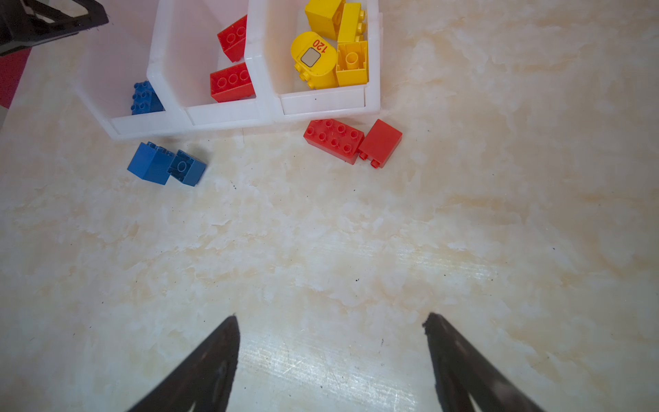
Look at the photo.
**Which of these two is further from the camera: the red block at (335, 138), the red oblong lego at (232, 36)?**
The red oblong lego

